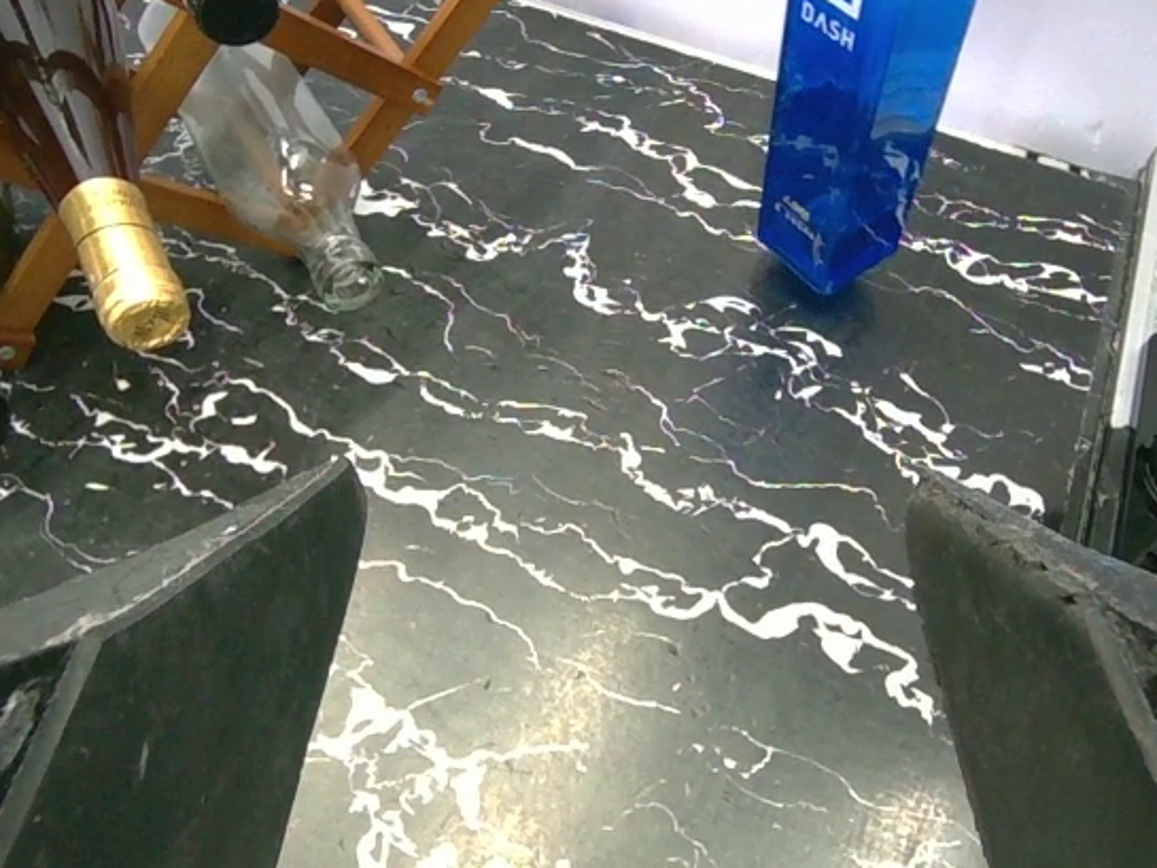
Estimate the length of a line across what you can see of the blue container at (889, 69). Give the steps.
Actual size ≈ 7.7 cm
Opposite edges: (783, 50), (950, 81)
Size in the image = √((950 - 783)² + (81 - 50)²) = 170 px
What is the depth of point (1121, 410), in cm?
47.9
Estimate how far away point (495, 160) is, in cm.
57.6
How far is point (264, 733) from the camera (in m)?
0.113
